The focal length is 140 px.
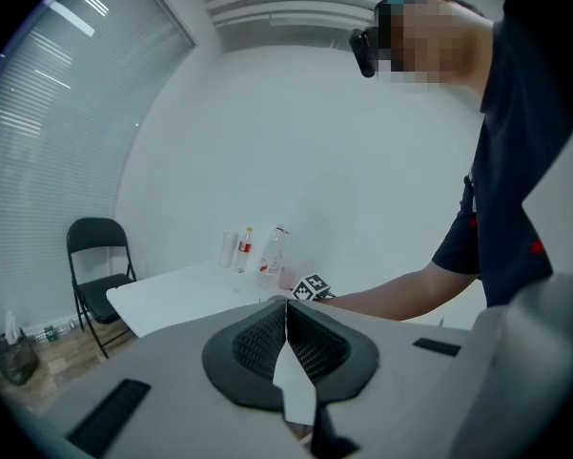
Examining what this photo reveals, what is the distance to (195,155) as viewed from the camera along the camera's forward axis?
32.42 inches

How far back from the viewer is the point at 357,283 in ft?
2.238

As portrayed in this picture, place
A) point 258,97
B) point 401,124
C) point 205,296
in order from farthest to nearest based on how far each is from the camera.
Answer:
point 258,97, point 401,124, point 205,296

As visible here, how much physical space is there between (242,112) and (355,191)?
2.902ft

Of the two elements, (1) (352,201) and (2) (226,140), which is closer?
(1) (352,201)

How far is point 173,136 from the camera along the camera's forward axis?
86.2 centimetres

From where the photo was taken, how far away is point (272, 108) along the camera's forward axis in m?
0.760

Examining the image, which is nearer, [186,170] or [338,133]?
[338,133]

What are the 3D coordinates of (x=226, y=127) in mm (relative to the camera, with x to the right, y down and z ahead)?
(-399, -682, 799)

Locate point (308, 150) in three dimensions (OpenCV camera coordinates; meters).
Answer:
(0.120, -0.434, 0.725)

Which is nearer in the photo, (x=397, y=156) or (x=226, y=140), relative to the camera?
(x=397, y=156)

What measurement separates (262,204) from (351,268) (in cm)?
57.1

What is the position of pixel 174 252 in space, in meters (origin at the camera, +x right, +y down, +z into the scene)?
(-0.760, 0.157, 0.830)

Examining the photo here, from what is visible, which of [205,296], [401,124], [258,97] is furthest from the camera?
[258,97]

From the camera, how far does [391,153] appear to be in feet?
2.158

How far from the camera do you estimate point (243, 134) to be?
78.0 centimetres

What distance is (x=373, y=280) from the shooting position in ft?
2.195

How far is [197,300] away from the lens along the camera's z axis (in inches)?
16.15

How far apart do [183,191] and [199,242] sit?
37.5 cm

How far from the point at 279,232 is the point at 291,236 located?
0.094m

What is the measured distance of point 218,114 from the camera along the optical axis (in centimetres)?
81.3

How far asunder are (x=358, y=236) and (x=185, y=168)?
3.840 feet

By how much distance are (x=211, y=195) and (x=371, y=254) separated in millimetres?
959
